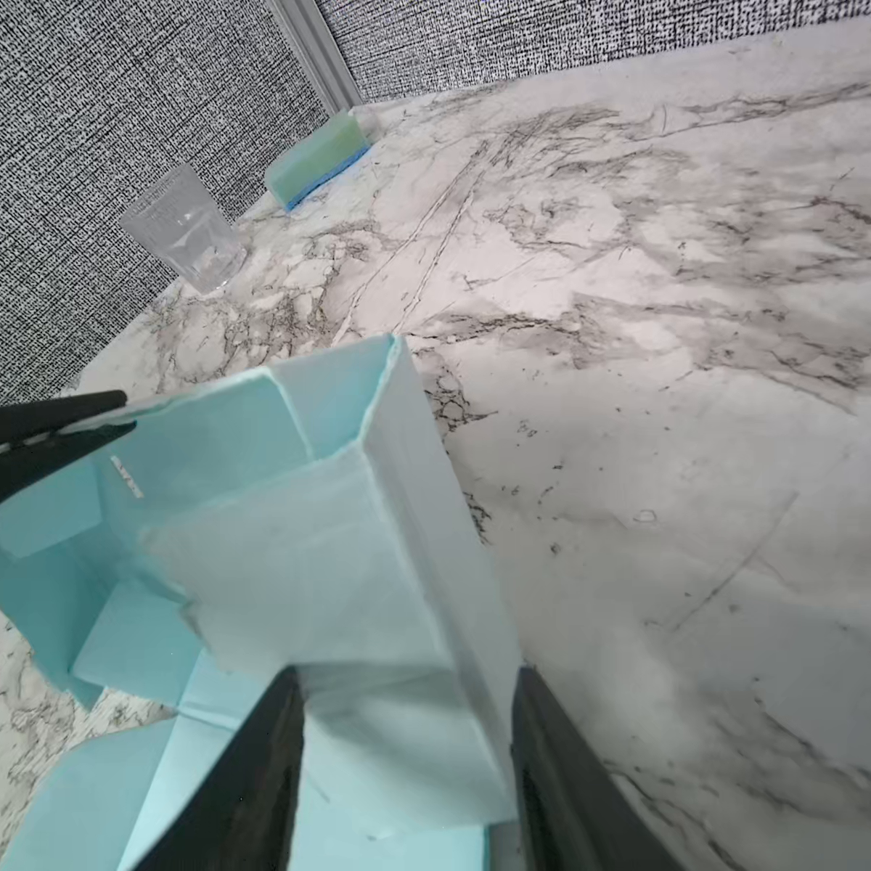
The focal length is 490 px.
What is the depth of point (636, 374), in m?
0.19
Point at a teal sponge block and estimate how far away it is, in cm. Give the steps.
Pixel: (329, 149)
Opposite edges: (271, 192), (358, 127)
Size in the image = √((358 - 271)² + (192 - 127)²) = 109 px
Real size ≈ 10.9 cm
Depth = focal length × real size / size in the image = 490 × 10.9 / 109 = 49.0 cm
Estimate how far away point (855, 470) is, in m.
0.14
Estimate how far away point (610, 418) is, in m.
0.19
